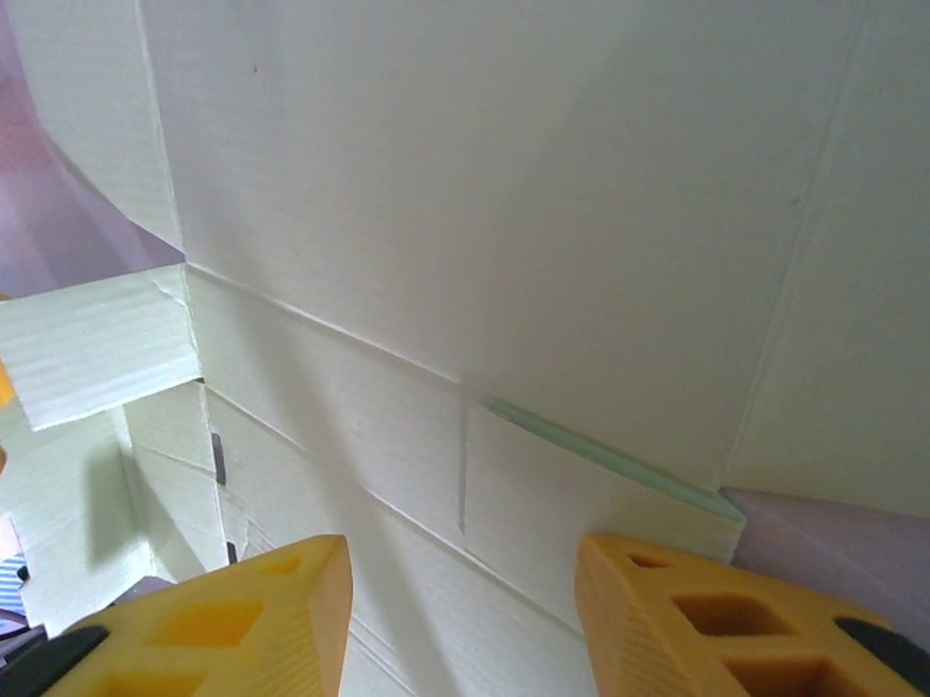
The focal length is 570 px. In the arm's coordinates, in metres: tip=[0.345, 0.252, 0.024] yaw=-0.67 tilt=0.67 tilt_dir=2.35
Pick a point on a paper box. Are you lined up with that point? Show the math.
Paper box: at (599, 217)
Where the gripper would land if lowered straight down: (516, 520)
Offset right in the image ≈ 0.013 m
Offset up in the image ≈ 0.056 m
Image right, in the arm's axes = (cos(yaw), sin(yaw)) = (cos(-0.67), sin(-0.67)) = (0.784, -0.621)
Image up, in the arm's axes = (-sin(yaw), cos(yaw)) = (0.621, 0.784)
Move = offset right * image right + offset up * image up = 0.013 * (0.784, -0.621) + 0.056 * (0.621, 0.784) = (0.045, 0.036) m
New position = tip + move = (0.345, 0.252) + (0.045, 0.036) = (0.390, 0.288) m
Length of the move = sqrt(0.045^2 + 0.036^2) = 0.058 m
Lined up (within 0.02 m)? 0.058 >= 0.02, so no
